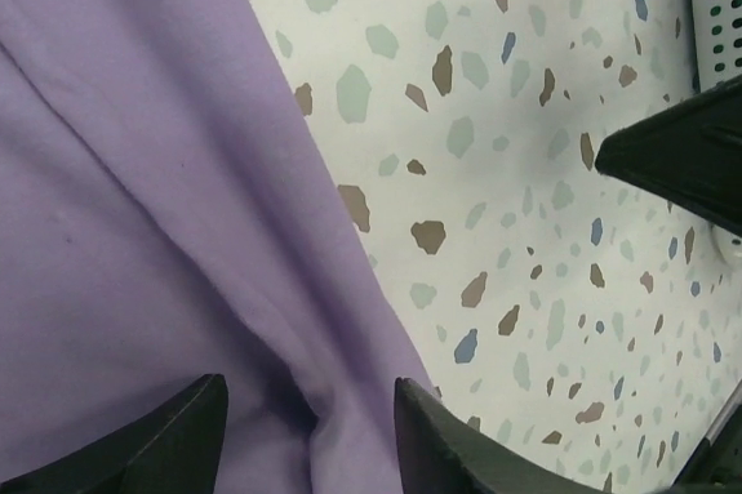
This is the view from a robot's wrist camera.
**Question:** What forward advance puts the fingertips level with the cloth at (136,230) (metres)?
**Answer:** 0.03 m along the approach axis.

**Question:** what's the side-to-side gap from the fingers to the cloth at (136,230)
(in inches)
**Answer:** Roughly 2 in to the left.

